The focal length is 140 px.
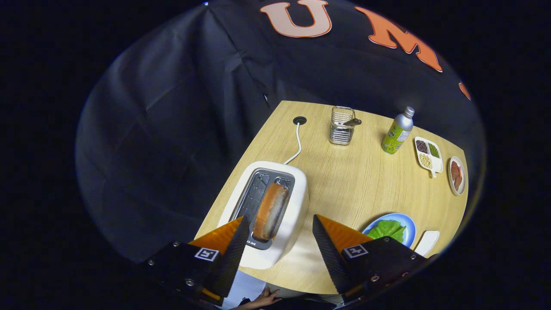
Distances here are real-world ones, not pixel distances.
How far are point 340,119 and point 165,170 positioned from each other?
0.803 meters

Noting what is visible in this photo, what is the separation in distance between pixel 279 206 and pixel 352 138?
412 mm

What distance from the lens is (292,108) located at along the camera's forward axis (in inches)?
25.38

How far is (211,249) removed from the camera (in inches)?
2.85

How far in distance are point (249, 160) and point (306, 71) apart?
2.015 ft

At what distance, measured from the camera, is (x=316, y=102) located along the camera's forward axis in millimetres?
782

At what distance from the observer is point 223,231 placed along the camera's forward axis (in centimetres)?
10.4

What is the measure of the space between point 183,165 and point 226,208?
1.847 ft

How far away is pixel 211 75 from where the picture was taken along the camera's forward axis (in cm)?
58.8

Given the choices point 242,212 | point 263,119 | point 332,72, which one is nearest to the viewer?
point 242,212

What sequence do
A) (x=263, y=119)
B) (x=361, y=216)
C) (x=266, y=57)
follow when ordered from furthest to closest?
(x=263, y=119) > (x=266, y=57) > (x=361, y=216)

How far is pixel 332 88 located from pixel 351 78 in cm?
13.5

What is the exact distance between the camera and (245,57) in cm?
59.1

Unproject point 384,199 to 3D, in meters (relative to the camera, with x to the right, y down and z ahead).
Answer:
(0.306, 0.128, 0.313)

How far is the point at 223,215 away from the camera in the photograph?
23.5cm

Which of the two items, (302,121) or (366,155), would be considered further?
(302,121)

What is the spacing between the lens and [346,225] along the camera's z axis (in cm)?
30.6

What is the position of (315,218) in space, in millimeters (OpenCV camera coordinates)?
(39, 70, 136)

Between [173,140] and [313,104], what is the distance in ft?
2.362

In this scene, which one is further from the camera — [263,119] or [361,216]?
[263,119]

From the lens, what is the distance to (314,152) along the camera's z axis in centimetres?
46.9

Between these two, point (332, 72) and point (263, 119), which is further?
point (263, 119)

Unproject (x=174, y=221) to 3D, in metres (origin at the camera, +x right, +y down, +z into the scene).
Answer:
(-0.578, 0.384, 0.547)
